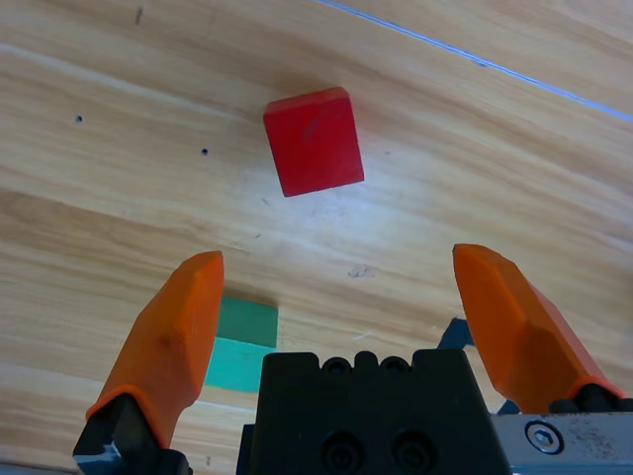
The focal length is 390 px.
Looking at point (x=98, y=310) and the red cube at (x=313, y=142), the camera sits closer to the red cube at (x=313, y=142).
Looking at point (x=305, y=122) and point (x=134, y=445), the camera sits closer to point (x=134, y=445).
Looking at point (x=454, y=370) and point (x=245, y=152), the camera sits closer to point (x=454, y=370).
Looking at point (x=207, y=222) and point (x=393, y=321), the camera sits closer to point (x=207, y=222).
